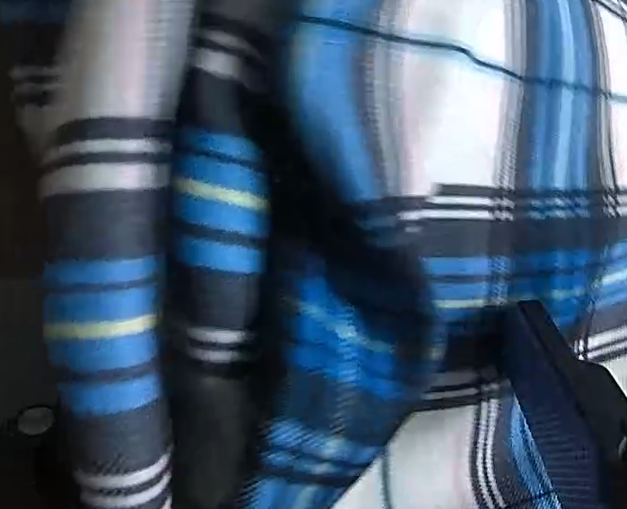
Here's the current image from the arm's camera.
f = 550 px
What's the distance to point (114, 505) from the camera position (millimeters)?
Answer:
75 mm.
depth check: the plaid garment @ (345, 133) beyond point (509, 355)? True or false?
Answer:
False.
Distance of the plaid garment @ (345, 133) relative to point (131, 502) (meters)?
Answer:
0.067 m.
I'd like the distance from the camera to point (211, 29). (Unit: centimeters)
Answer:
8.0 cm.
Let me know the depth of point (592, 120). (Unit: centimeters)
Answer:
14.3 cm.
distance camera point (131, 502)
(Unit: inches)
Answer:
3.0 in.
